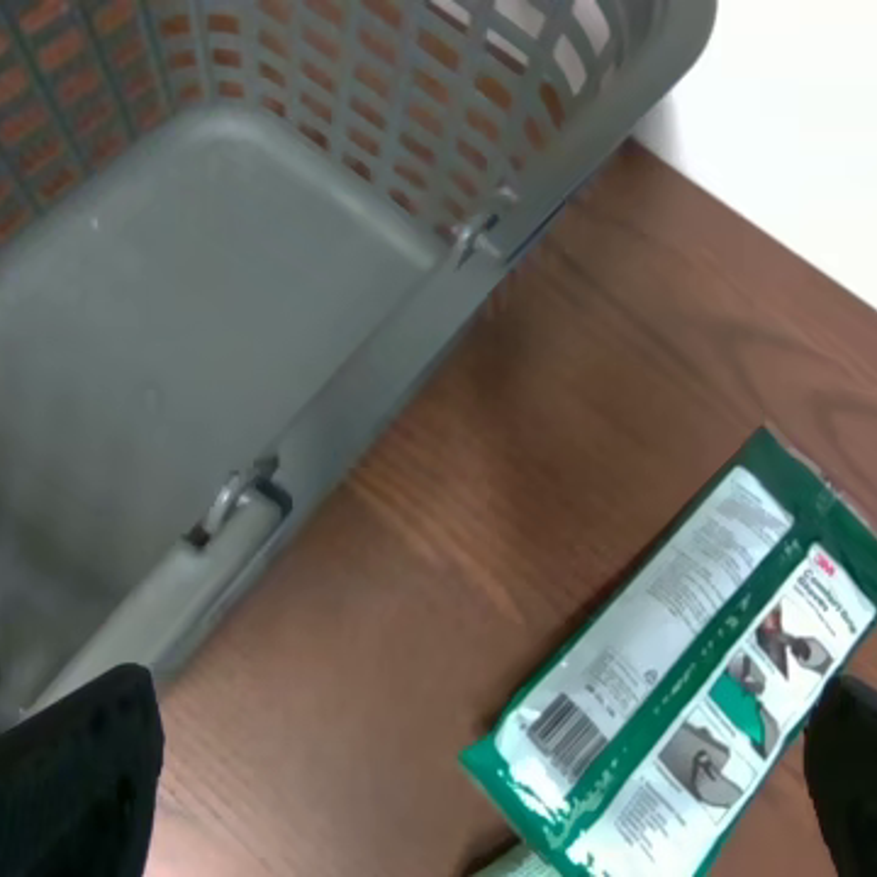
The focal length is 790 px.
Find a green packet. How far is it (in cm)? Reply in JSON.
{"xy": [629, 751], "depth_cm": 42.5}
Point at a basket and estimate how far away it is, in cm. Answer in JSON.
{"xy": [123, 232], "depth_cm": 48.7}
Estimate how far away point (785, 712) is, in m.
0.465
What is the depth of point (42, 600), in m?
0.418
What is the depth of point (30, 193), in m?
0.454
